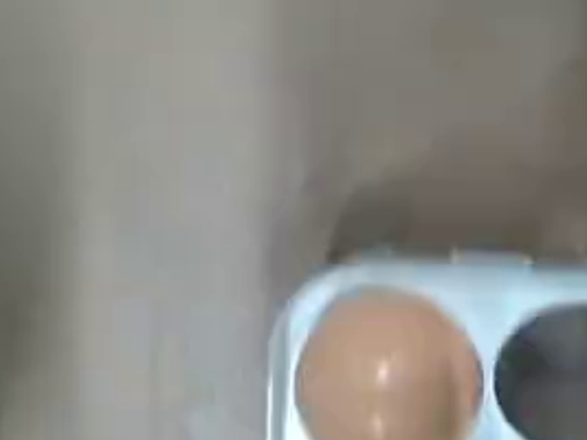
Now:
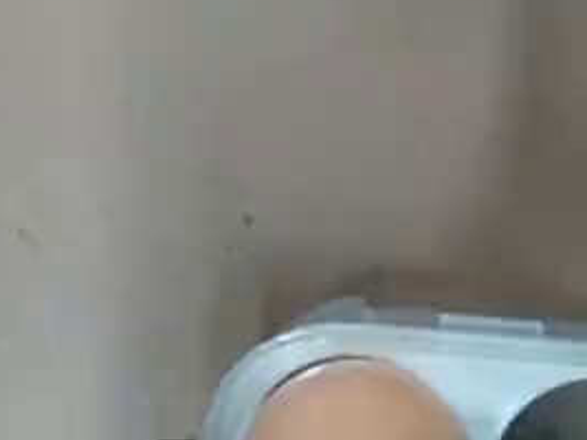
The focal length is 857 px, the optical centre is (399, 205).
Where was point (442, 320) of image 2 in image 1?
[454, 260]
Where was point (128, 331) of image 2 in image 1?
[206, 267]
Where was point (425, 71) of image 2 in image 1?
[446, 60]
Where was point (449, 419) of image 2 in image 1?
[459, 333]
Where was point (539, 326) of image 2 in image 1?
[533, 263]
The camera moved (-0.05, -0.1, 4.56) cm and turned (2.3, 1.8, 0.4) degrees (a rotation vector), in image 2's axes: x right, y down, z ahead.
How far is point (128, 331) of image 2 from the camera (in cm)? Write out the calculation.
Same point in image 1: (206, 267)
Lens distortion: small
With the camera's turn undone = (206, 267) rotated by (-2.3, -1.8, -0.4) degrees = (177, 304)
Disparity in x = 177 - 128 = 49 px
Pixels from centre = 177 - 399 = -222 px
Depth = (focal length × move right - pixels from centre × move ahead) / disparity = (857 × (-0.05) - (-222) × 4.56) / 49 = (-42.85 - (-1012.32)) / 49 = 969.47 / 49 = 19.8 cm
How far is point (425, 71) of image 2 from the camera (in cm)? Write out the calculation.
Same point in image 1: (446, 60)
Lens distortion: small
With the camera's turn undone = (446, 60) rotated by (-2.3, -1.8, -0.4) degrees = (418, 95)
Disparity in y = 95 - 71 = 24 px
Pixels from centre = 95 - 205 = -110 px
Depth = (focal length × move down - pixels from centre × move ahead) / disparity = (857 × (-0.1) - (-110) × 4.56) / 24 = (-85.7 - (-501.6)) / 24 = 415.9 / 24 = 17.3 cm
